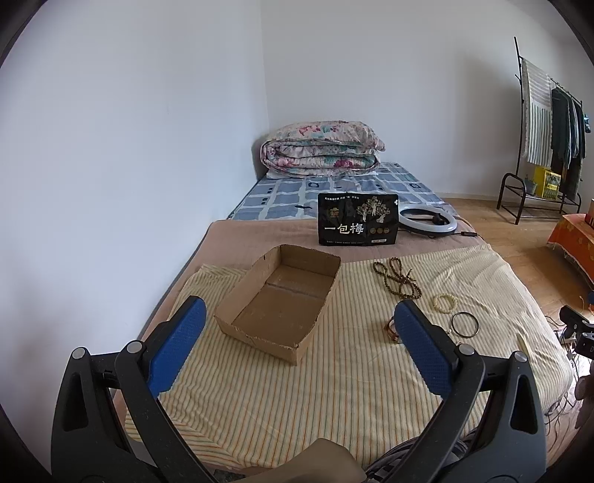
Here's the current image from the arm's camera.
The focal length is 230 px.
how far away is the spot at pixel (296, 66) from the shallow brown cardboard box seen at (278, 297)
About 167.6 centimeters apart.
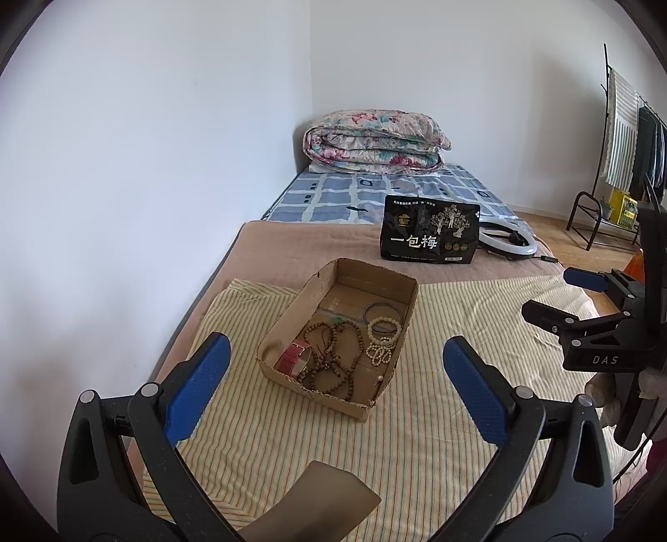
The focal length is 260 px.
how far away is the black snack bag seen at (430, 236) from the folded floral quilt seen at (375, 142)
About 79.1 centimeters apart.
